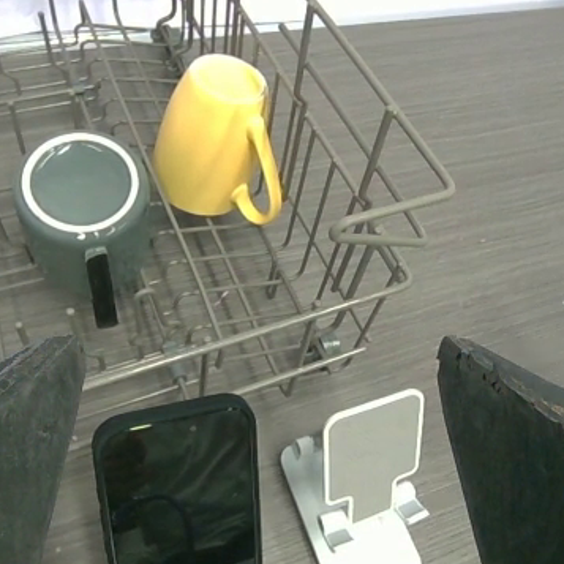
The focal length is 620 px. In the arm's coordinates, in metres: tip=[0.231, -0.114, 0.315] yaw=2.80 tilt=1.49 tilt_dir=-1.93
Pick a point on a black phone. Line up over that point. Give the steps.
Black phone: pixel (174, 465)
Where the gripper would land: (212, 527)
Offset right in the picture ≈ -0.020 m
Offset up in the picture ≈ 0.020 m
Picture right, in the arm's axes = (cos(yaw), sin(yaw)) = (cos(2.80), sin(2.80)) = (-0.942, 0.335)
Picture up, in the arm's axes = (-sin(yaw), cos(yaw)) = (-0.335, -0.942)
Move = offset right × picture right + offset up × picture up = -0.020 × (-0.942, 0.335) + 0.020 × (-0.335, -0.942) = (0.012, -0.026) m
Goal = tip + move = (0.231, -0.114) + (0.012, -0.026) = (0.243, -0.140) m
Distance to move = √(0.012² + (-0.026)²) = 0.029 m
Lined up already (within 0.02 m)? 0.029 ≥ 0.02, so no
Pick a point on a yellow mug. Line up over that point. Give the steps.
Yellow mug: pixel (214, 130)
Where the gripper would land: (212, 527)
Offset right in the picture ≈ -0.011 m
Offset up in the picture ≈ 0.259 m
Picture right, in the arm's axes = (cos(yaw), sin(yaw)) = (cos(2.80), sin(2.80)) = (-0.942, 0.335)
Picture up, in the arm's axes = (-sin(yaw), cos(yaw)) = (-0.335, -0.942)
Move = offset right × picture right + offset up × picture up = -0.011 × (-0.942, 0.335) + 0.259 × (-0.335, -0.942) = (-0.076, -0.248) m
Goal = tip + move = (0.231, -0.114) + (-0.076, -0.248) = (0.155, -0.362) m
Distance to move = √((-0.076)² + (-0.248)²) = 0.259 m
Lined up already (within 0.02 m)? 0.259 ≥ 0.02, so no
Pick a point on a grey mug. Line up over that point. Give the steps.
Grey mug: pixel (79, 193)
Where the gripper would land: (212, 527)
Offset right in the picture ≈ -0.092 m
Offset up in the picture ≈ 0.192 m
Picture right, in the arm's axes = (cos(yaw), sin(yaw)) = (cos(2.80), sin(2.80)) = (-0.942, 0.335)
Picture up, in the arm's axes = (-sin(yaw), cos(yaw)) = (-0.335, -0.942)
Move = offset right × picture right + offset up × picture up = -0.092 × (-0.942, 0.335) + 0.192 × (-0.335, -0.942) = (0.022, -0.212) m
Goal = tip + move = (0.231, -0.114) + (0.022, -0.212) = (0.253, -0.326) m
Distance to move = √(0.022² + (-0.212)²) = 0.213 m
Lined up already (within 0.02 m)? 0.213 ≥ 0.02, so no
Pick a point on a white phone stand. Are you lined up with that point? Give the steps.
White phone stand: pixel (354, 496)
Where the gripper would land: (212, 527)
Offset right in the picture ≈ 0.086 m
Offset up in the picture ≈ 0.032 m
Picture right, in the arm's axes = (cos(yaw), sin(yaw)) = (cos(2.80), sin(2.80)) = (-0.942, 0.335)
Picture up, in the arm's axes = (-sin(yaw), cos(yaw)) = (-0.335, -0.942)
Move = offset right × picture right + offset up × picture up = 0.086 × (-0.942, 0.335) + 0.032 × (-0.335, -0.942) = (-0.092, -0.001) m
Goal = tip + move = (0.231, -0.114) + (-0.092, -0.001) = (0.139, -0.115) m
Distance to move = √((-0.092)² + (-0.001)²) = 0.092 m
Lined up (within 0.02 m)? 0.092 ≥ 0.02, so no
